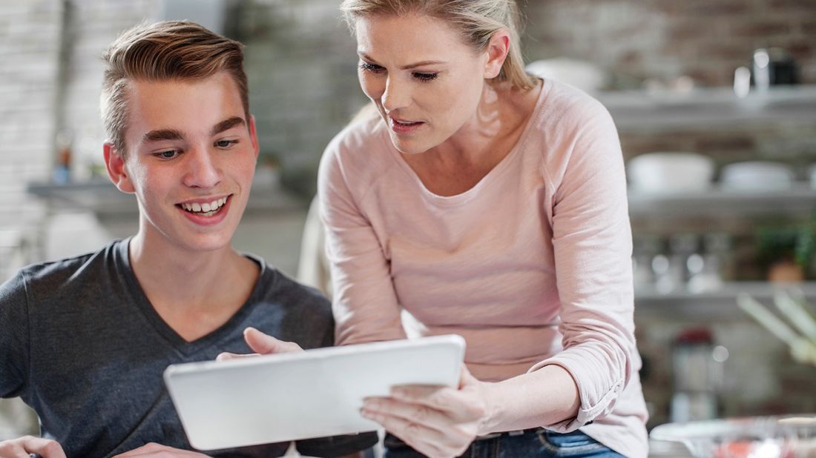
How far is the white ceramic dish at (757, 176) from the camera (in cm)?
366.0
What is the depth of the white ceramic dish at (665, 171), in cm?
367.2
